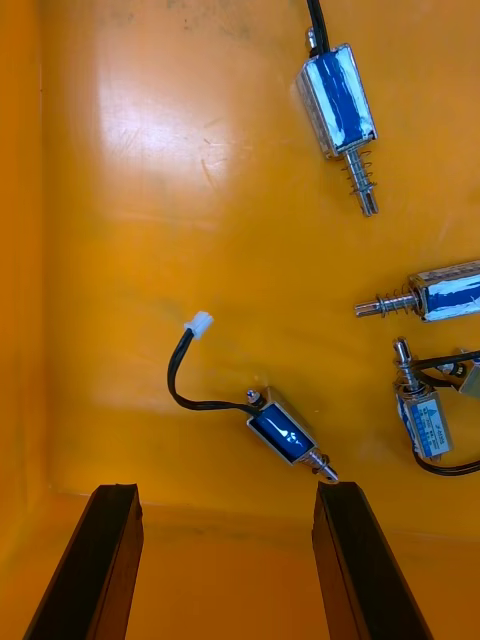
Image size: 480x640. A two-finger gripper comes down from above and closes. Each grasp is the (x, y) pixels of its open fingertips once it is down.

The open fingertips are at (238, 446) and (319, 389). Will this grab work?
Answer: Yes

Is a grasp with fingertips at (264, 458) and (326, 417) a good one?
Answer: Yes

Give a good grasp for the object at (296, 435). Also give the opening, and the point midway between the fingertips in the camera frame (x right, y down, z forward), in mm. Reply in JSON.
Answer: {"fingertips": [[260, 462], [332, 413]], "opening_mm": 40, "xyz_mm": [29, 57, 173]}

